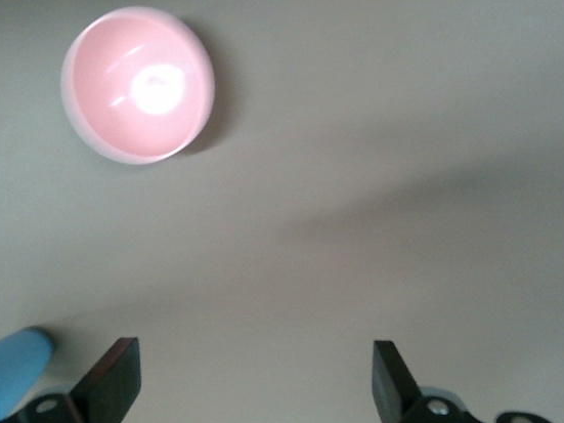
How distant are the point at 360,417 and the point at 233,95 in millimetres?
431

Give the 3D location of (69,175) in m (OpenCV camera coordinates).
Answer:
(-0.240, -0.041, 0.446)

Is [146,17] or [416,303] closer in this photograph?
[146,17]

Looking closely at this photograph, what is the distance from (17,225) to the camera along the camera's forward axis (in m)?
0.47

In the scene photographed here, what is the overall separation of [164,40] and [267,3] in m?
0.11

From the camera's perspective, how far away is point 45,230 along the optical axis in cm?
46.5

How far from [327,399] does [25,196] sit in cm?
44.3

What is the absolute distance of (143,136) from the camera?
1.327ft

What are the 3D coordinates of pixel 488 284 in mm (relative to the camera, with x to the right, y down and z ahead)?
(241, 85, 458)

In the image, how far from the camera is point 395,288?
0.47 m

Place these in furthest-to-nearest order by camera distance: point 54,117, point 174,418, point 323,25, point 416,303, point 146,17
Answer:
1. point 174,418
2. point 416,303
3. point 54,117
4. point 323,25
5. point 146,17

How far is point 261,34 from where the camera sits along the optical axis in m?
0.40

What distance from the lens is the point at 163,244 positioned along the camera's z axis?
0.46 meters

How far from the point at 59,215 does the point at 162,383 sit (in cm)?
24.7

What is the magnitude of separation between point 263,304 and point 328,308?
0.254 ft

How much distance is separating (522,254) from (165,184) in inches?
16.25

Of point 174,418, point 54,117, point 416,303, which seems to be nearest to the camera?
point 54,117

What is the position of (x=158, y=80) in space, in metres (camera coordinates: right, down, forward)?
(-0.126, -0.134, 0.401)

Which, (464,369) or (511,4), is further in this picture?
(464,369)

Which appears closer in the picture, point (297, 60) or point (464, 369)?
point (297, 60)

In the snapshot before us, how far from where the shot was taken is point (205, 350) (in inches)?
19.63

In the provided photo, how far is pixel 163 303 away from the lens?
0.48 meters

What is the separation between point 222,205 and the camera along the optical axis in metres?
0.45
